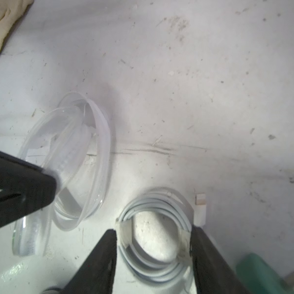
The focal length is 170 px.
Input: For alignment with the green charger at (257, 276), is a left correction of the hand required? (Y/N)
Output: N
